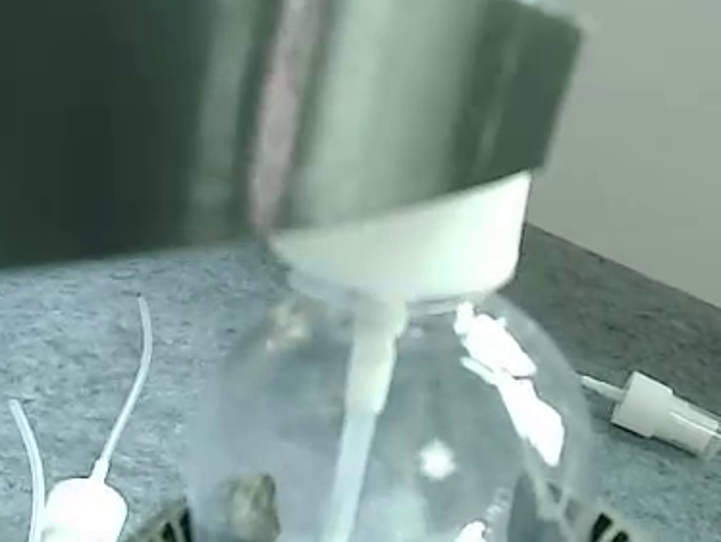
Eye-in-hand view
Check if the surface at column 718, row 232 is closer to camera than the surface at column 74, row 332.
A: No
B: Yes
A: No
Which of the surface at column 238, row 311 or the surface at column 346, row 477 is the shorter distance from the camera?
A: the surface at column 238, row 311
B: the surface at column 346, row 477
B: the surface at column 346, row 477
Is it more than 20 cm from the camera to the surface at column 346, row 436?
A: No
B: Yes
A: No
